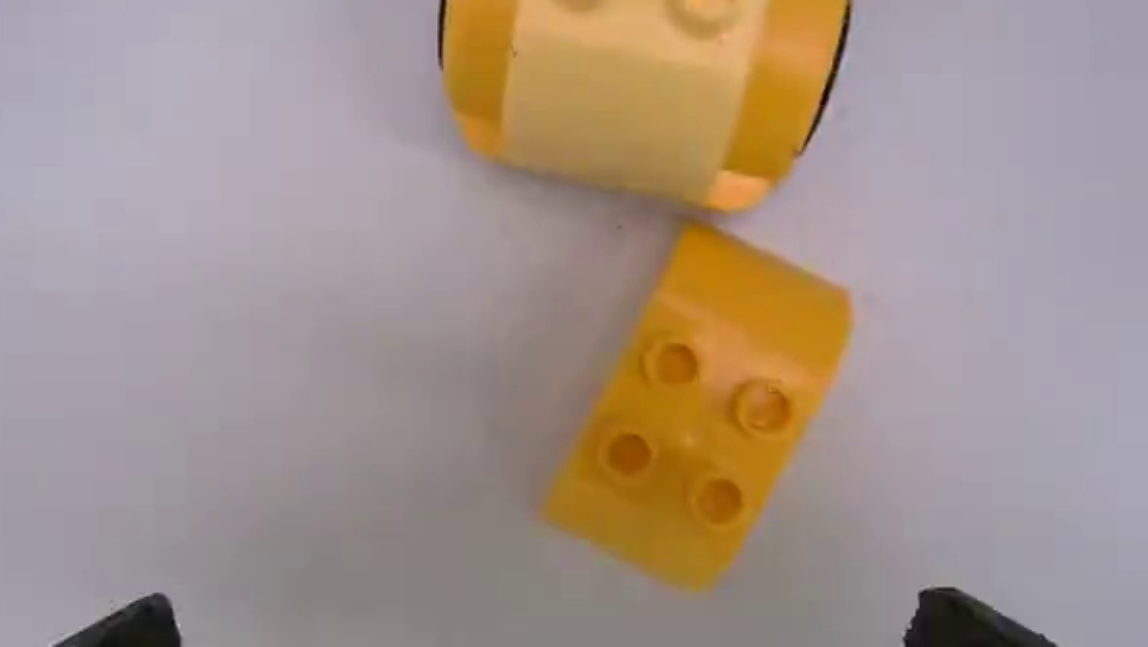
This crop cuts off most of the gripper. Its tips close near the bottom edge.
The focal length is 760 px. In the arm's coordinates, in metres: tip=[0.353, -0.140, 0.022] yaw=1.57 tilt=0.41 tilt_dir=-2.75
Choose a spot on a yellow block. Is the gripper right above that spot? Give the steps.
Yellow block: pixel (715, 390)
Where the gripper would land: (586, 531)
Gap right in the picture ~ 0.022 m
Gap up in the picture ~ 0.027 m
Picture right, in the arm's axes = (cos(yaw), sin(yaw)) = (cos(1.57), sin(1.57)) = (0.001, 1.000)
Picture up, in the arm's axes = (-sin(yaw), cos(yaw)) = (-1.000, 0.001)
Move = gap right * picture right + gap up * picture up = 0.022 * (0.001, 1.000) + 0.027 * (-1.000, 0.001) = (-0.027, 0.022) m
Goal = tip + move = (0.353, -0.140) + (-0.027, 0.022) = (0.326, -0.118) m
Distance to move = sqrt((-0.027)**2 + 0.022**2) = 0.035 m
Lined up (within 0.02 m)? 0.035 >= 0.02, so no
